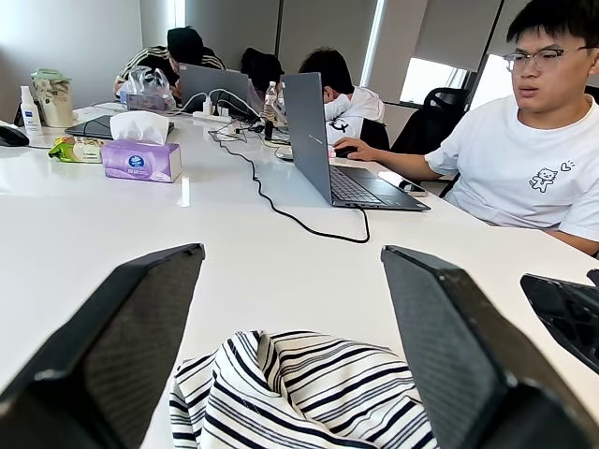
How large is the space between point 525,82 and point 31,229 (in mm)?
1004

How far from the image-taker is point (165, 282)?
7.5 cm

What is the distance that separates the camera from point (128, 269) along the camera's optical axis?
0.226 feet

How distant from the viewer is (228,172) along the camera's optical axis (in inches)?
26.94

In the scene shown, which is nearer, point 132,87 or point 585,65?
point 585,65

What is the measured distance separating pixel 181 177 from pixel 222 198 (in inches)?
5.37

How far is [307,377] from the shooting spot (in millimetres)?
206

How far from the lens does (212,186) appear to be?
591 millimetres

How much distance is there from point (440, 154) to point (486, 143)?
17.4cm

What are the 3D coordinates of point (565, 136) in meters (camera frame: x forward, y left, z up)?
(0.705, -0.665, 0.260)

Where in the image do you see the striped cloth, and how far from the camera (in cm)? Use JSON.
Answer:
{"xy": [300, 393], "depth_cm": 19.7}

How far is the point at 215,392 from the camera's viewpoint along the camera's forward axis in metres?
0.169

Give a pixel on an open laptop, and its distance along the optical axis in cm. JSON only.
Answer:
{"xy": [324, 150], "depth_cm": 56.4}

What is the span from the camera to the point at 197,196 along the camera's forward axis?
0.530 m

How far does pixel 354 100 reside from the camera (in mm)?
1280

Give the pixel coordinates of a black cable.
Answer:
[281,212]

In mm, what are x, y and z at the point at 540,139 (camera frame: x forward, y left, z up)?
(740, -628, 261)

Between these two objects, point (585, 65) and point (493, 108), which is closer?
point (585, 65)

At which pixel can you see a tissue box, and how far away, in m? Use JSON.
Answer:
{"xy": [141, 153], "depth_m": 0.535}

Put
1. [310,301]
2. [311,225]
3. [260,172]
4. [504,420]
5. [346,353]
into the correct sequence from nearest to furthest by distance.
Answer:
1. [504,420]
2. [346,353]
3. [310,301]
4. [311,225]
5. [260,172]

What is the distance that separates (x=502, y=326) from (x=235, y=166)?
2.448 feet
